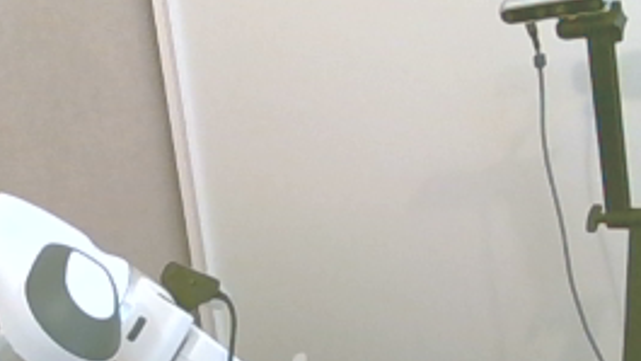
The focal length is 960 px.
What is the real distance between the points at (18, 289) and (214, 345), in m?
0.166
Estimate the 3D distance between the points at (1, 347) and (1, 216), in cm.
11.0
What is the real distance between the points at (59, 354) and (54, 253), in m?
0.075
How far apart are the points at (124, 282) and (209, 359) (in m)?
0.098
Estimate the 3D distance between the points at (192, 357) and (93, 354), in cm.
10.5
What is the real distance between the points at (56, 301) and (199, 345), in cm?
14.2
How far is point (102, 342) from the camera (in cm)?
67.9
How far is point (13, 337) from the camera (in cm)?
67.1
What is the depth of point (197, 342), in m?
0.764
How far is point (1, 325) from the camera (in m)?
0.677
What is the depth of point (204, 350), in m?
0.763
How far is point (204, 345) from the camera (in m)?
0.763
